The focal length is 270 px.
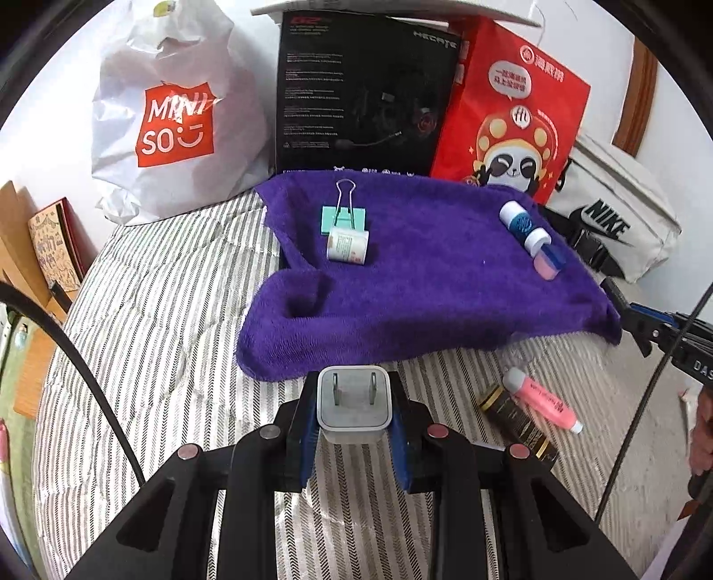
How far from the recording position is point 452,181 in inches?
11.88

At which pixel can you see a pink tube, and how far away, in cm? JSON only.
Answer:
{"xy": [542, 399], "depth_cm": 15.9}

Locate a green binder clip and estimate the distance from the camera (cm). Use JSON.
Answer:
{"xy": [343, 217], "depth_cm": 24.9}

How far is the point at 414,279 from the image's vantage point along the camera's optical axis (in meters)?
0.23

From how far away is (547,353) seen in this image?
0.654 feet

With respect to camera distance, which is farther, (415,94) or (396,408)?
(415,94)

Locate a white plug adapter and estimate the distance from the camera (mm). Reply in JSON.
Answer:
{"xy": [354, 404], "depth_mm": 100}

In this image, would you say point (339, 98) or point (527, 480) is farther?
point (339, 98)

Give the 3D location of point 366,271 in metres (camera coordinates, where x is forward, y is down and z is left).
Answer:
(0.227, -0.031, -0.012)

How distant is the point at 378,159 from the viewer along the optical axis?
31.6 centimetres

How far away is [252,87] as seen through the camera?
200 mm

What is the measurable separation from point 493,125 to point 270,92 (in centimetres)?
28.1

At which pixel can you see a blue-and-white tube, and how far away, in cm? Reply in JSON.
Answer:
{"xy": [519, 223], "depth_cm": 28.3}

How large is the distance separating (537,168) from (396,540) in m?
0.47

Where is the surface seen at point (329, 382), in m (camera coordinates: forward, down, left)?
(0.102, 0.028, 0.009)

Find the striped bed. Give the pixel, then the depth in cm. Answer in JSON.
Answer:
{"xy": [147, 339], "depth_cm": 16.8}

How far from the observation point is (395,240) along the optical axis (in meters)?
0.26

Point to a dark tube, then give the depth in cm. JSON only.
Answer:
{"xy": [517, 420], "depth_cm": 15.0}

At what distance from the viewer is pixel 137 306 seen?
18.6cm

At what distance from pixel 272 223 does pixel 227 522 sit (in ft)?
0.66

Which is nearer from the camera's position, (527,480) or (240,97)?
(527,480)

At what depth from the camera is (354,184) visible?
0.28 m

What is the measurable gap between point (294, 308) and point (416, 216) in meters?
0.20
